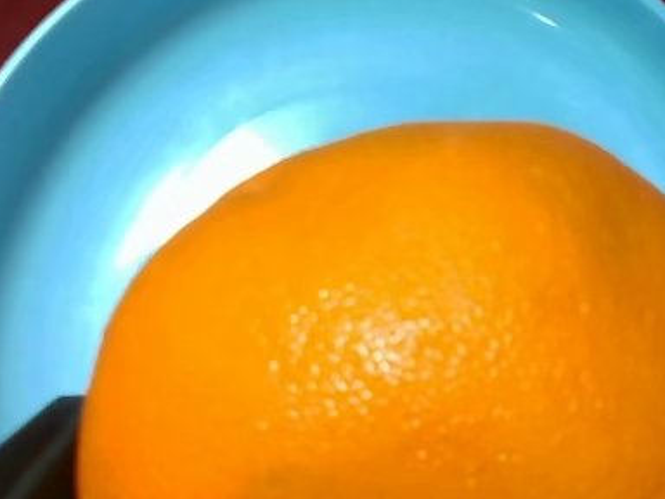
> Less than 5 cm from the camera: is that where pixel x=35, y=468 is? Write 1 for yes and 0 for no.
0
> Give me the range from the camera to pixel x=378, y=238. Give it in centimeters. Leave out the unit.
8.7
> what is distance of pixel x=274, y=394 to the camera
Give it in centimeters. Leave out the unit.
8.3
